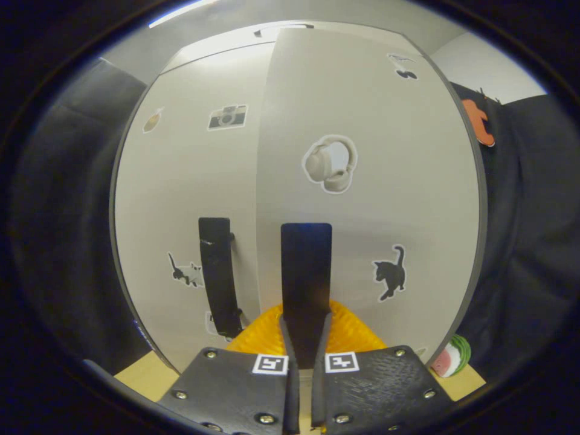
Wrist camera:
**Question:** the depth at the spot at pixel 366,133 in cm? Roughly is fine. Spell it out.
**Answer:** fourteen centimetres

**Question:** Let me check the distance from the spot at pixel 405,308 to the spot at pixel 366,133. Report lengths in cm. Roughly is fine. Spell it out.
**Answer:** nineteen centimetres

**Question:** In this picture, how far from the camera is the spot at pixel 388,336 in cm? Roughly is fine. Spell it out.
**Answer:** fifteen centimetres

